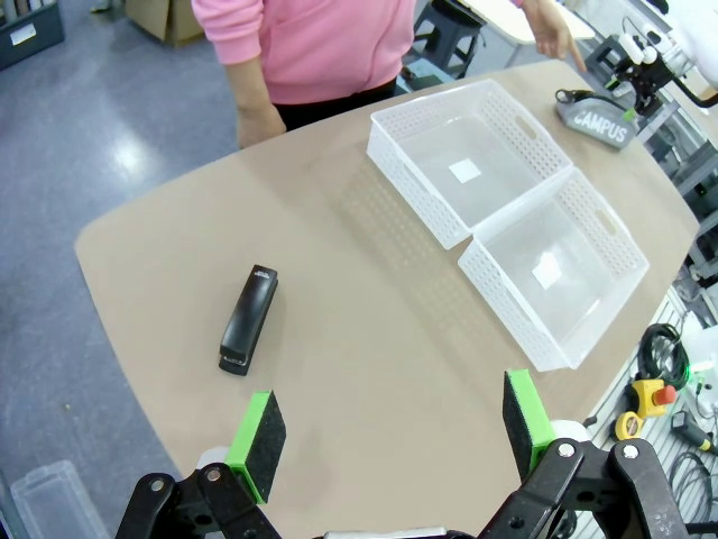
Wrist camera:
Which is closer to where the photo was taken from, the spot at (324, 413) or the spot at (601, 237)?
spot at (324, 413)
Looking at this photo, what's the depth of the spot at (647, 402)? (in cm) Just the number.
63.6
how far is the spot at (460, 54) from the spot at (478, 486) in real life
(in cm) Just the number.
239.8
Tell me the distance from the camera to the spot at (460, 54). (in cm) Just the number.
216.4
